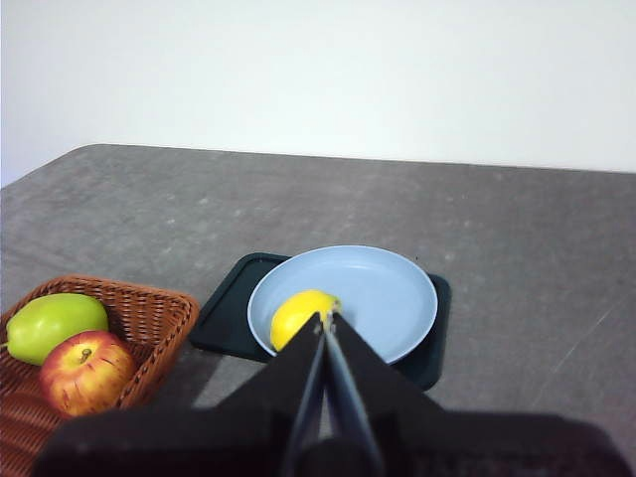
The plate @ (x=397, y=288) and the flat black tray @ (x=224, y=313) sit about one hundred ninety-eight millimetres from each other.
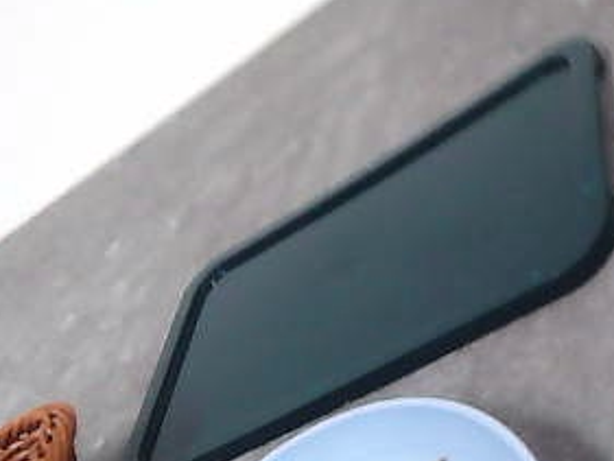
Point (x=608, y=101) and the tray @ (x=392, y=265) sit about one hundred thirteen millimetres from each other.
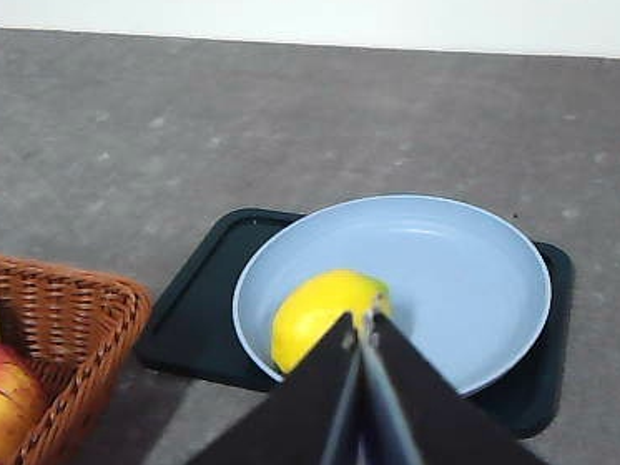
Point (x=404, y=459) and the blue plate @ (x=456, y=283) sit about four hundred fourteen millimetres from each other.
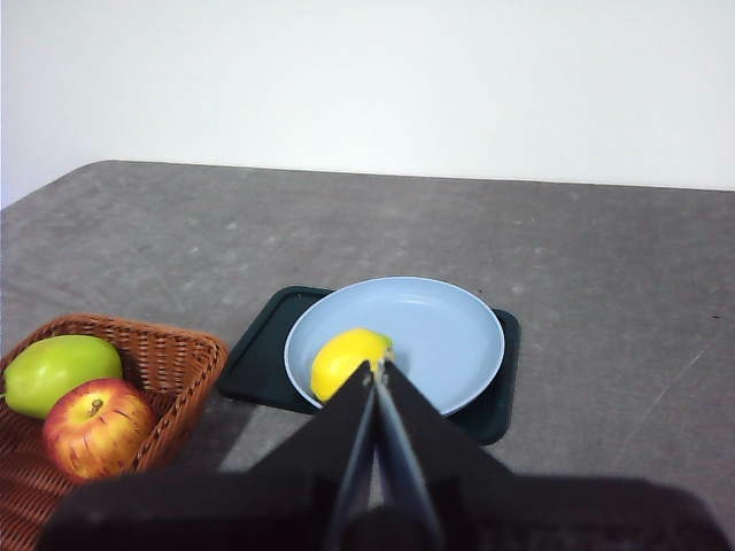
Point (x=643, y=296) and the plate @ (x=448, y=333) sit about two hundred twelve millimetres from each other.
